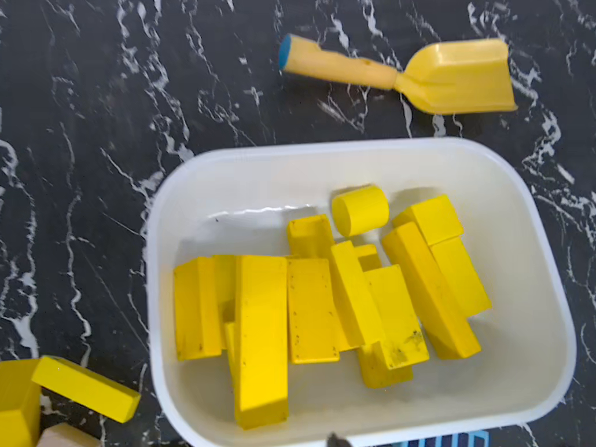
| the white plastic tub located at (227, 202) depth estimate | 274 millimetres. |
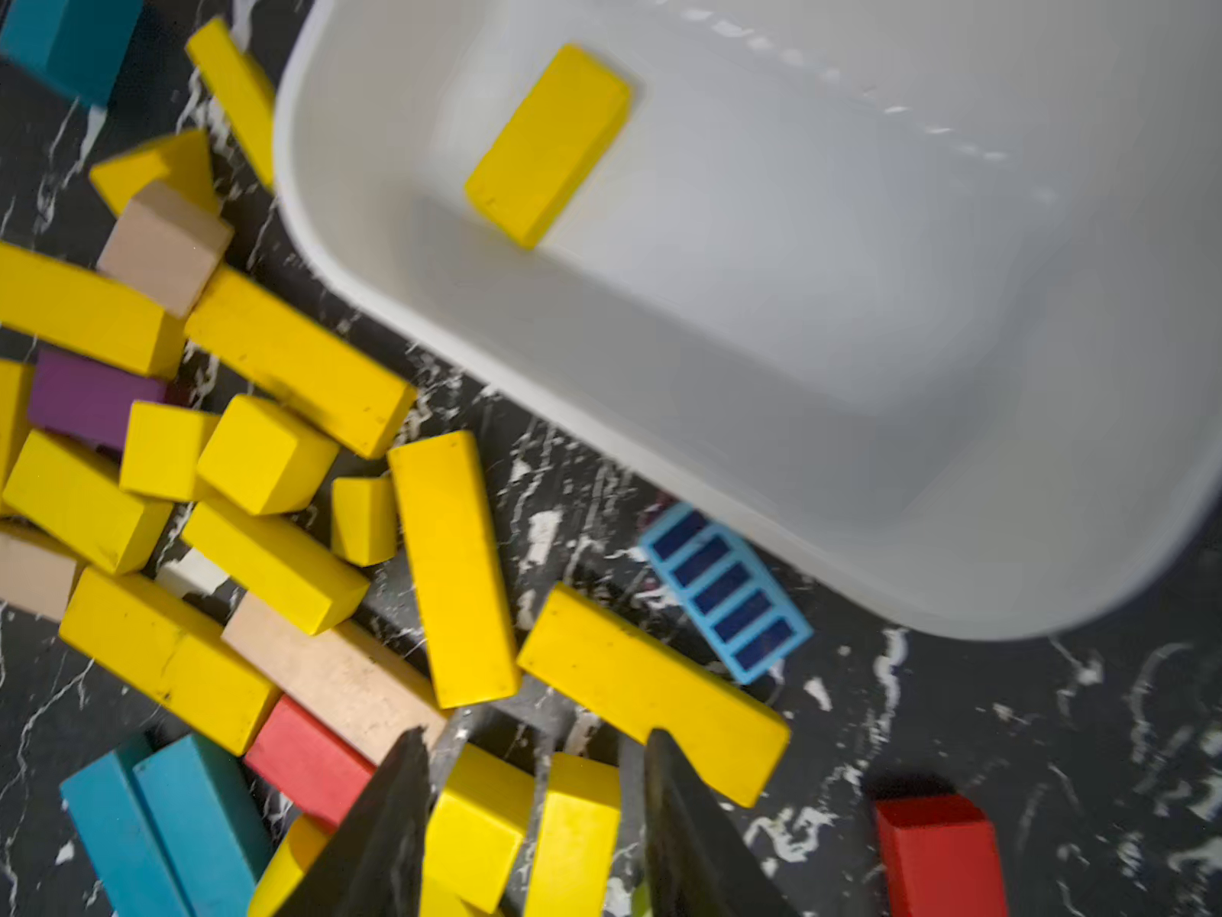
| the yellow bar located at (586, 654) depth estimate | 180 millimetres. |
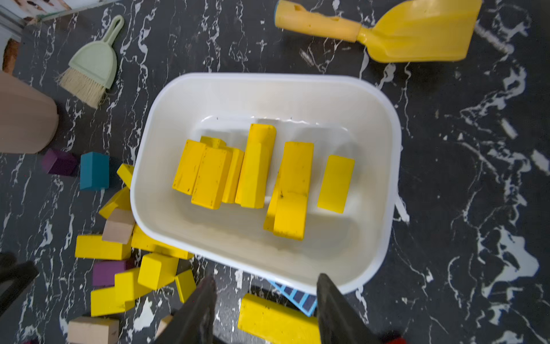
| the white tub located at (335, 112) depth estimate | 199 millimetres. |
